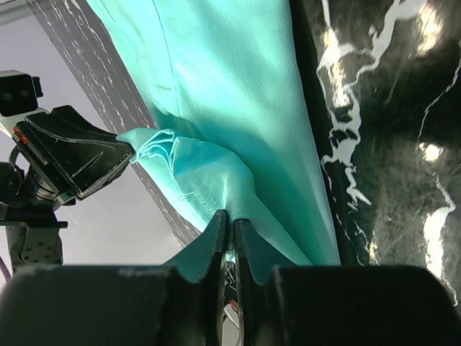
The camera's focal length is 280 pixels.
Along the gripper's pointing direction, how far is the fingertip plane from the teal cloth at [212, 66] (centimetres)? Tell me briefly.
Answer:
6.6 centimeters or so.
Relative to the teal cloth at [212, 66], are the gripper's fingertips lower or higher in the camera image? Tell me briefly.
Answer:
In the camera image, the gripper's fingertips appear lower than the teal cloth at [212, 66].
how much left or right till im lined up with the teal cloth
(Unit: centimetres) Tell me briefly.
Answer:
Looks like 1.0 centimeters left.
